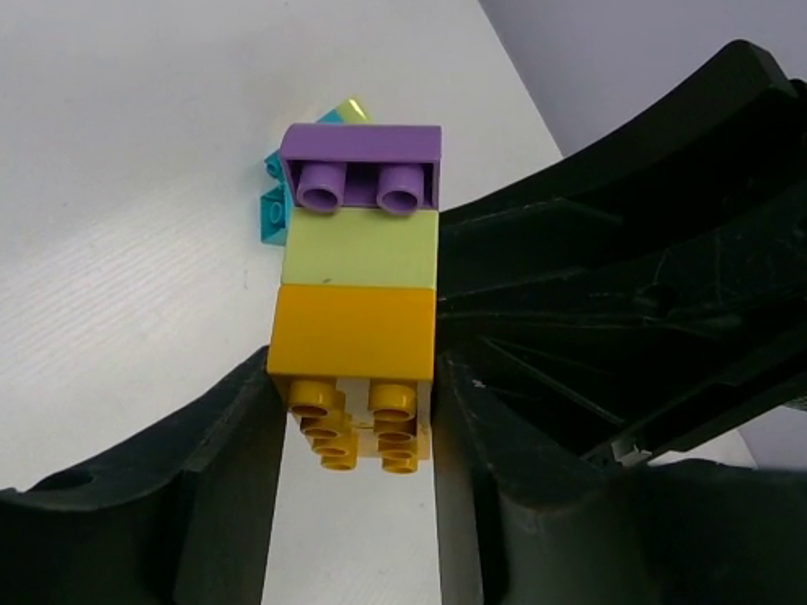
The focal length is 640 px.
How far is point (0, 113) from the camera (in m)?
0.32
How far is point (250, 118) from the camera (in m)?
0.42
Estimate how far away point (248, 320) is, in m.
0.39
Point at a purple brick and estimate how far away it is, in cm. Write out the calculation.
Location: (379, 158)
Edges: (284, 166), (437, 170)
Span in the image = sqrt((437 - 284)^2 + (170 - 166)^2) = 153 px
Real span: about 3.1 cm
Distance from the camera = focal length * real span / span in the image = 640 * 3.1 / 153 = 13.0 cm
